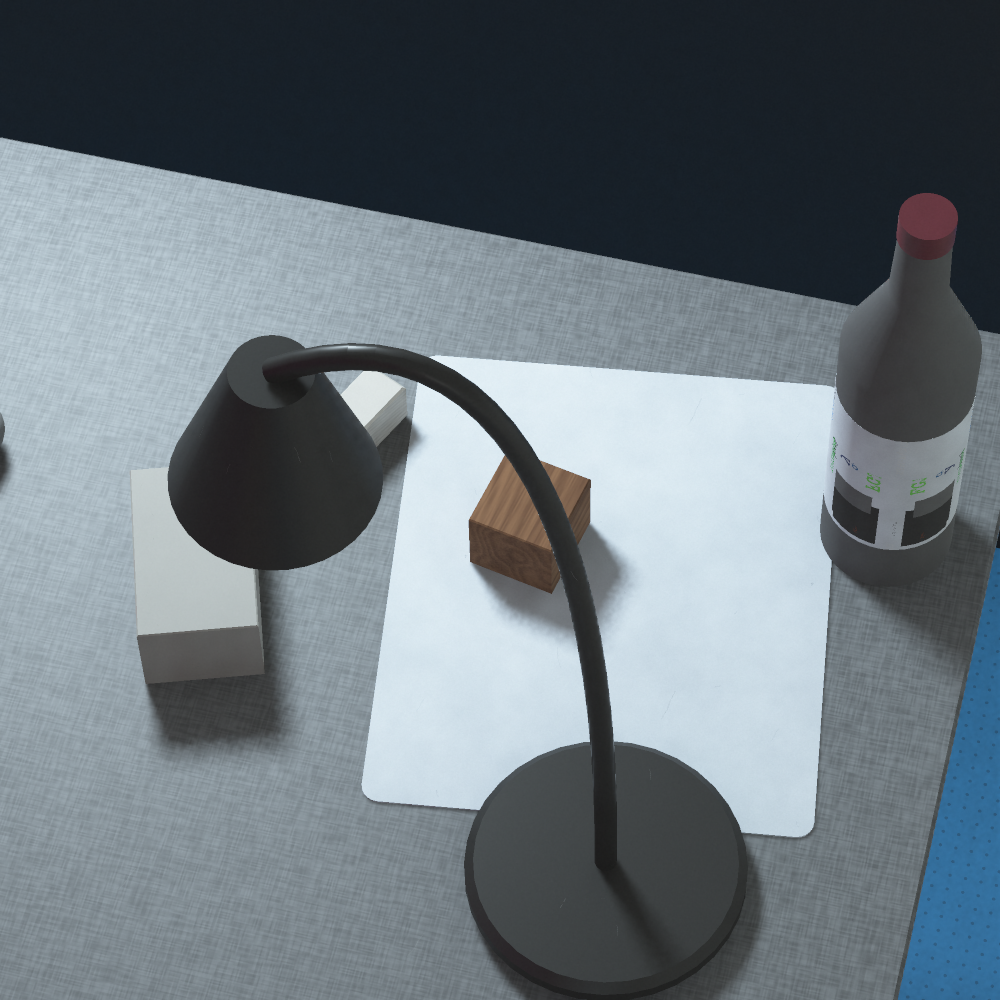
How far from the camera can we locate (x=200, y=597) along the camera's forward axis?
209.3 cm

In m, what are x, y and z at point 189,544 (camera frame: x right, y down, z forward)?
(-0.174, 0.025, 2.112)

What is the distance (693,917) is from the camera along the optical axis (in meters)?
2.021

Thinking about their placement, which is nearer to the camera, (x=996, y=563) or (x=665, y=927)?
(x=665, y=927)

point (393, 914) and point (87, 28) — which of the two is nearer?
point (393, 914)

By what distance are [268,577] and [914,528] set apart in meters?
0.370

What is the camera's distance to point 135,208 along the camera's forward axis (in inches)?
90.80

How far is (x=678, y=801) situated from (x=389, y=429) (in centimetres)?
30.3

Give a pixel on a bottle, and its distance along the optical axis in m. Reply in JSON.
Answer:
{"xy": [902, 410], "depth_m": 2.001}

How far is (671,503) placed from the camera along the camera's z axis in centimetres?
218.4

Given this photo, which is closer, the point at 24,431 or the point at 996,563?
the point at 24,431

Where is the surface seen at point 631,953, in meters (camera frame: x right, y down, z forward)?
(0.070, 0.242, 2.010)

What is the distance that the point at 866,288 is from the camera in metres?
2.672

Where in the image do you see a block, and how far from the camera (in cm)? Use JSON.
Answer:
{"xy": [519, 528], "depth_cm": 212.1}

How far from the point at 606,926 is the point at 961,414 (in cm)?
33.4

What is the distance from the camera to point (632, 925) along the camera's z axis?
79.49 inches

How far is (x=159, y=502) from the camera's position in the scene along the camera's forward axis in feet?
6.980

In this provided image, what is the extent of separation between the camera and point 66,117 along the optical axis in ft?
9.001

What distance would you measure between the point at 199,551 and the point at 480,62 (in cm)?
58.4
